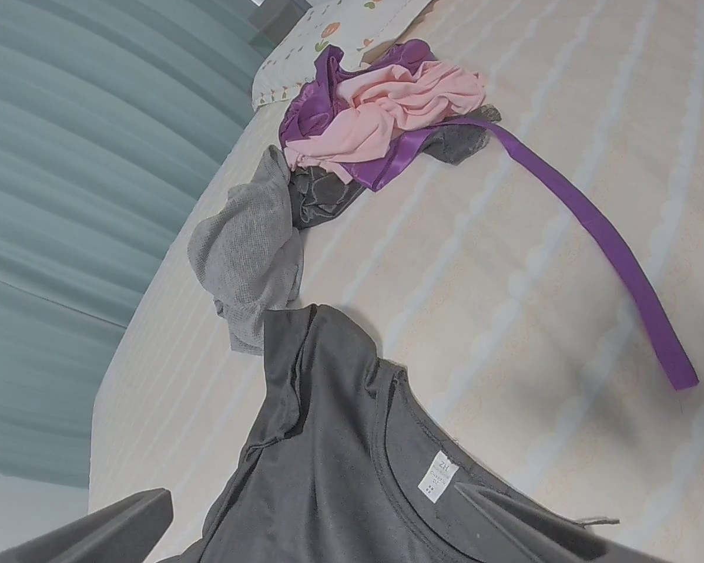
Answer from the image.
Is the spot at x=248, y=397 in excess of 70 cm from the lens?

no

Checking: how far is the spot at x=285, y=445 from my camera right now? Use centimeters. Number only.

27

What depth does the camera see the spot at x=414, y=229 at? Use centimeters. Number only.

31

Calculate the distance from the spot at x=445, y=126 to the spot at x=285, y=445. Use centimeters. Number only.

38

farther from camera: the spot at x=331, y=154 or the spot at x=445, y=126?

spot at x=331, y=154

Which has more distance from the camera: the spot at x=158, y=168 or the spot at x=511, y=262?

spot at x=158, y=168

Could you tell me how far apart the spot at x=248, y=397 and the spot at x=414, y=229 really are? Use centimeters. Number only.

27

Estimate the distance that separates the spot at x=511, y=262 and the spot at x=331, y=154. Use centimeters. Number only.

26

